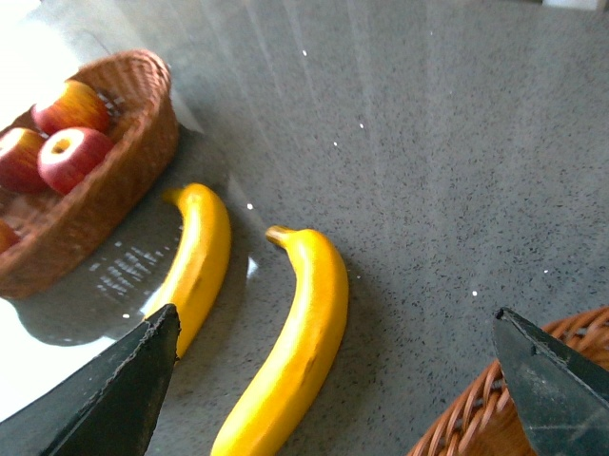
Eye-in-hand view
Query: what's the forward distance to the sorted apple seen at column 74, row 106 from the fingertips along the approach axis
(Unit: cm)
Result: Roughly 35.5 cm.
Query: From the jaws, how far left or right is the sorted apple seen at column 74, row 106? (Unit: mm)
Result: Roughly 265 mm to the left for the sorted apple seen at column 74, row 106.
